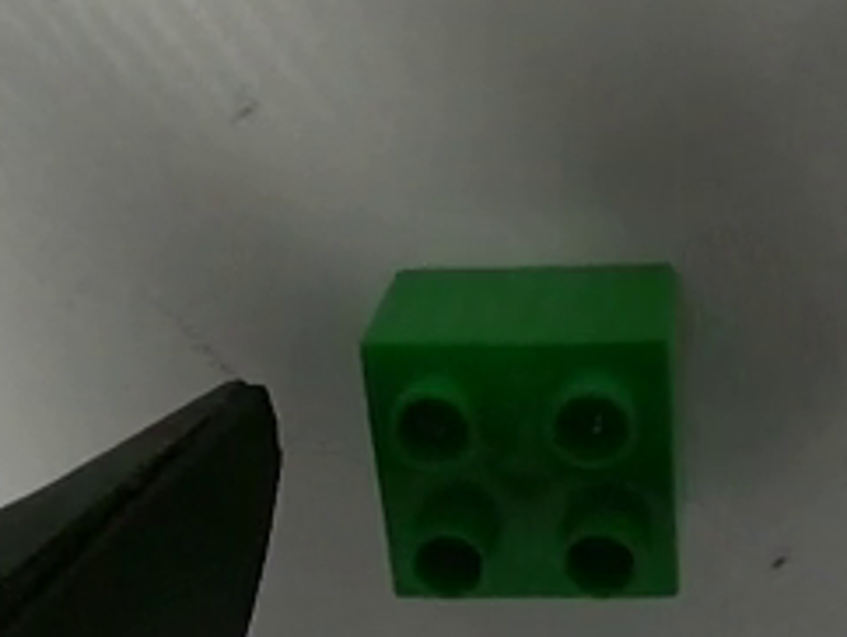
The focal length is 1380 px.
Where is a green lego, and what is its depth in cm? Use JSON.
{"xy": [526, 432], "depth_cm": 14.2}
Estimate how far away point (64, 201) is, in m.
0.156
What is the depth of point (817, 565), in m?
0.168
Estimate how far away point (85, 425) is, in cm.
16.7
